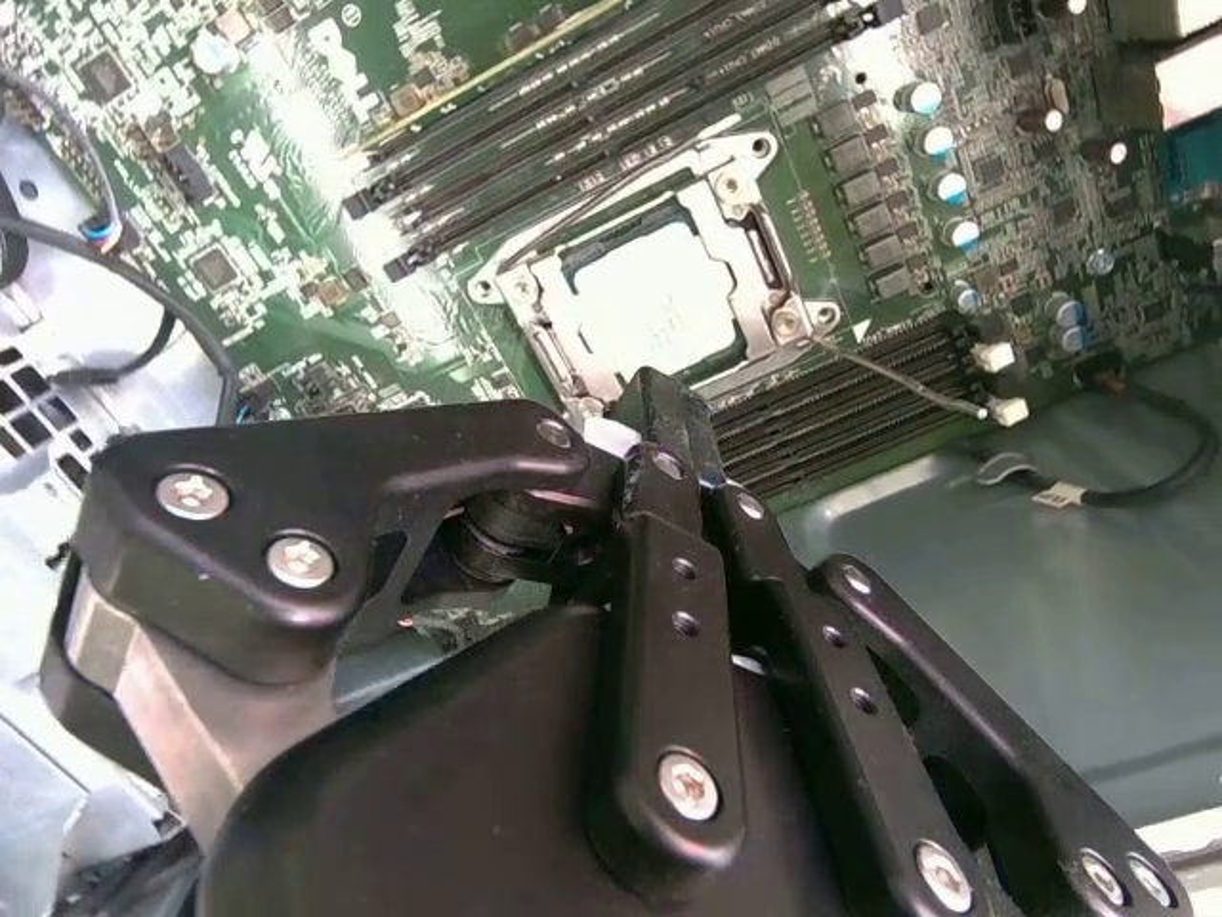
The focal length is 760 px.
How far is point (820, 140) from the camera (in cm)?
22.1
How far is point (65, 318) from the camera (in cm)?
26.5
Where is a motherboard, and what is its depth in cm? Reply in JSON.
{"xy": [417, 201], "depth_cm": 22.8}
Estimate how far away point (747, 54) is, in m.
0.210
